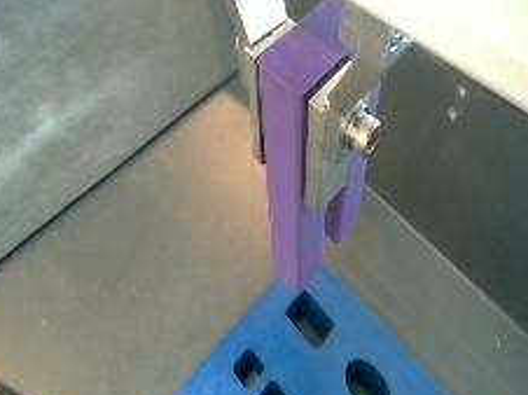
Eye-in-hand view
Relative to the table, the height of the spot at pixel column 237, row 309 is 0.0 cm.
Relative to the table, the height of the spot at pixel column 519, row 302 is 2.1 cm.
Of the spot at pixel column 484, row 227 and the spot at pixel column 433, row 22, the spot at pixel column 484, row 227 is lower.
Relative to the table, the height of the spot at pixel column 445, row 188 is 6.4 cm.
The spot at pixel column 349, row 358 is 5.0 cm above the table.
